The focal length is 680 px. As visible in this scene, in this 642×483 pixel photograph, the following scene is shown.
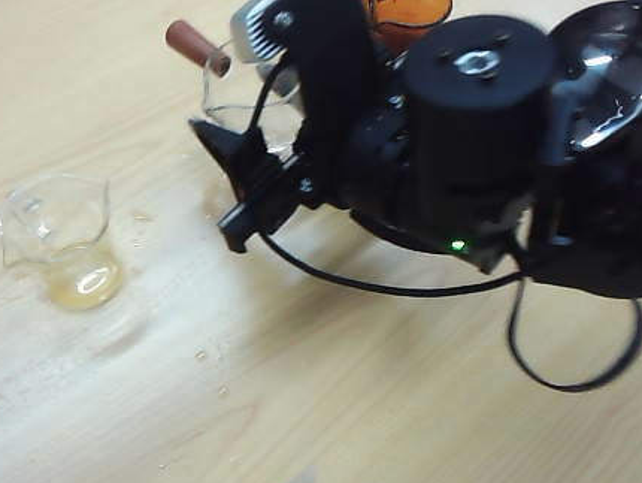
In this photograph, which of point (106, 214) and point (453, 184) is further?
point (106, 214)

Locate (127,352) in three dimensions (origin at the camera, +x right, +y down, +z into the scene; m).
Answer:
(-0.114, 0.065, 0.395)

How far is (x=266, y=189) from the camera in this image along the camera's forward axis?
14.64 inches

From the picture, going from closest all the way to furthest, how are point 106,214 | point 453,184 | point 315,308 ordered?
point 453,184 < point 315,308 < point 106,214

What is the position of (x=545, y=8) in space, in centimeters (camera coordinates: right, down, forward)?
(18.6, -19.2, 58.1)

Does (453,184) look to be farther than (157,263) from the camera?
No

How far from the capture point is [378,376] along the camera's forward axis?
15.49 inches

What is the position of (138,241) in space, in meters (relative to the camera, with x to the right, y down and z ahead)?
(-0.119, 0.000, 0.437)

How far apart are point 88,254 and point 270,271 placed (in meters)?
0.117

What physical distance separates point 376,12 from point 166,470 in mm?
332

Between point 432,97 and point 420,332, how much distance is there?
182 millimetres

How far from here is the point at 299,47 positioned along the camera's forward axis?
321 millimetres

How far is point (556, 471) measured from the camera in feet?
1.205

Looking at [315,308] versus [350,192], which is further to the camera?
[315,308]

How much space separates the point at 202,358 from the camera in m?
0.395

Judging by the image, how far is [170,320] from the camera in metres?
0.407

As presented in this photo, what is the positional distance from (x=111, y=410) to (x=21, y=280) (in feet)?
0.354

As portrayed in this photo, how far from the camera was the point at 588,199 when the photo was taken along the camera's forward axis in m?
0.279

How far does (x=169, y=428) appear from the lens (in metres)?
0.371

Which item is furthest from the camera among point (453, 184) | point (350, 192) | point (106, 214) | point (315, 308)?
point (106, 214)

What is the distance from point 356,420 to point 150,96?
0.940ft

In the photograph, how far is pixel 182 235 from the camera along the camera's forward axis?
0.441 metres

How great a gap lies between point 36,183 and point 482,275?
304 mm
